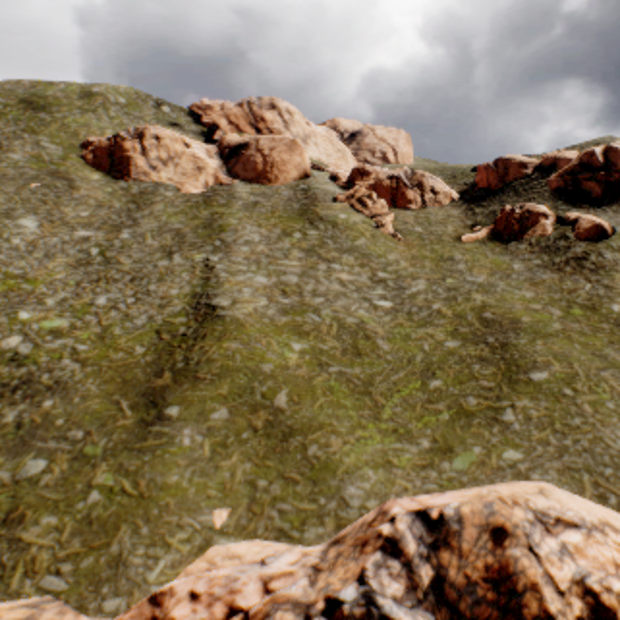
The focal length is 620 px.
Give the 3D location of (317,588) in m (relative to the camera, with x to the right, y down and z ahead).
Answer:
(0.49, 8.04, 20.48)

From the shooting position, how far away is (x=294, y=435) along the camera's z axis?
113ft

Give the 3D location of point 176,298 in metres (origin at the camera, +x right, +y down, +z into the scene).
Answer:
(-9.41, -1.26, 49.05)

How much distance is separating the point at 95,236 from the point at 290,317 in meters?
22.9

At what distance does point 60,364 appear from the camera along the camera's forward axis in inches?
1694

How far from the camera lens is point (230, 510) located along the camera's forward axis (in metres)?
30.9

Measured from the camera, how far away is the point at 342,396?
37.5m

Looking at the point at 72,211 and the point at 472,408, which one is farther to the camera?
the point at 72,211

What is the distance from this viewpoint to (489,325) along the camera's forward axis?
43.3 metres

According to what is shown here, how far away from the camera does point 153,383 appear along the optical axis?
4010cm

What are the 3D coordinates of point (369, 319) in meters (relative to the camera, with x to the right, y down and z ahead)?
(4.61, 0.53, 46.09)

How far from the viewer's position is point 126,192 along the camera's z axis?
67.3 m

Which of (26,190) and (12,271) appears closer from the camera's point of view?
(12,271)

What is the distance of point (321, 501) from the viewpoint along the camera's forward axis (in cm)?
3041

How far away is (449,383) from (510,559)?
19216 millimetres

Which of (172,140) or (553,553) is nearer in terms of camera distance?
(553,553)

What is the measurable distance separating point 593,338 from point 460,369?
969cm

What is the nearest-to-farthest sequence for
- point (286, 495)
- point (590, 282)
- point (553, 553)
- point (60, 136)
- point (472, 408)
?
1. point (553, 553)
2. point (286, 495)
3. point (472, 408)
4. point (590, 282)
5. point (60, 136)

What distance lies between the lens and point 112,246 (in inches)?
2247

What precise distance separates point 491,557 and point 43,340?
114ft

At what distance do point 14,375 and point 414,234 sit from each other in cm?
3480

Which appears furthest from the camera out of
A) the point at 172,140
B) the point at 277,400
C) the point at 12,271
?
the point at 172,140

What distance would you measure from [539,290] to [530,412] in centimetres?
1643
